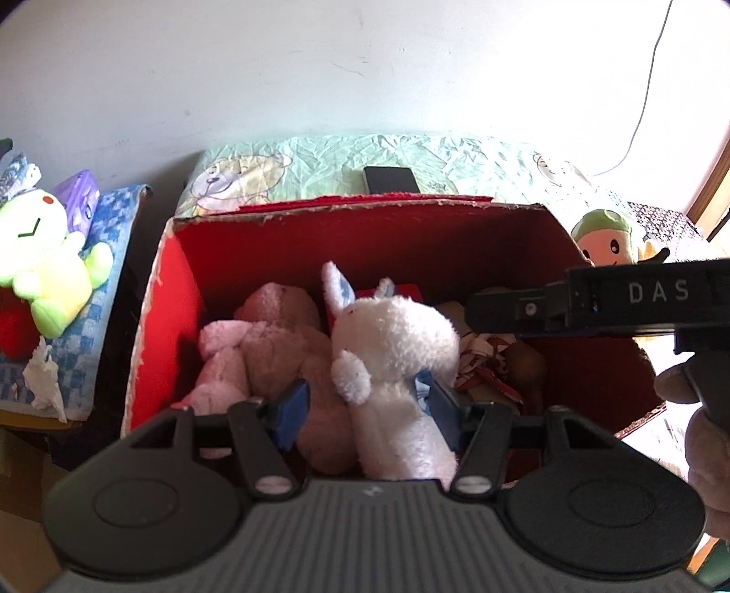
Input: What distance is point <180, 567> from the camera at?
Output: 3.5 centimeters.
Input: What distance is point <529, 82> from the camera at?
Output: 54.1 centimeters.
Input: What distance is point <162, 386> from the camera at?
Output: 18.9 centimeters.
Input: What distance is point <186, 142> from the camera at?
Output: 51.4 centimeters.
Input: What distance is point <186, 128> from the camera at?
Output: 49.3 centimeters.
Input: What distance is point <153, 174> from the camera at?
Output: 54.0 centimeters.
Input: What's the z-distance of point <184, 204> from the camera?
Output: 43.7 centimeters.
